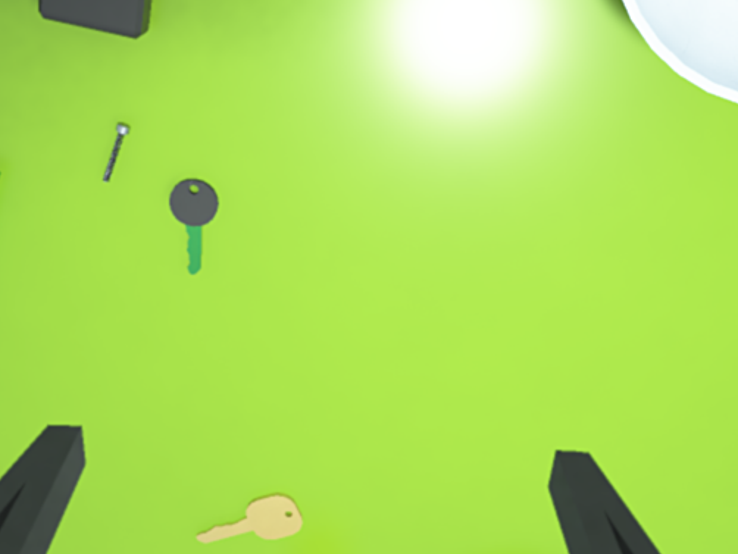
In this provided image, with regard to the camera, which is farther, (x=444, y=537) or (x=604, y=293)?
(x=444, y=537)

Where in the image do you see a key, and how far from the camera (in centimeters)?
(194, 213), 35.1 centimeters

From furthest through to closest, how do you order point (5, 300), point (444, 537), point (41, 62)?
point (444, 537) → point (5, 300) → point (41, 62)

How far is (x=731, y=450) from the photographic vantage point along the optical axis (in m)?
0.408

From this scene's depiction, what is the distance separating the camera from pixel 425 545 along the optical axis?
432mm

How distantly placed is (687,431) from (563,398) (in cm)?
6.4

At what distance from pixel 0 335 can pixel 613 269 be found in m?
0.279

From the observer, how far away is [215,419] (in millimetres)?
398

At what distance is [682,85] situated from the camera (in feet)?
1.097

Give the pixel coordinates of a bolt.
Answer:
[121,132]

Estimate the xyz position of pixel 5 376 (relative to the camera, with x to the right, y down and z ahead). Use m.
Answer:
(-0.173, 0.047, 0.387)

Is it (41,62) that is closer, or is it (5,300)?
(41,62)

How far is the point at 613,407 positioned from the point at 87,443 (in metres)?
0.256

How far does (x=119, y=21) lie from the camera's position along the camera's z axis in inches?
11.99

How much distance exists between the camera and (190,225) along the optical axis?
35.3 centimetres

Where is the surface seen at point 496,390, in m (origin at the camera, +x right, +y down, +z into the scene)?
(0.060, 0.053, 0.392)

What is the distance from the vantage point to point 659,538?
431mm

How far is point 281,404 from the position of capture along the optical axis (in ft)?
1.296

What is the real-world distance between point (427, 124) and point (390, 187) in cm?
3.0
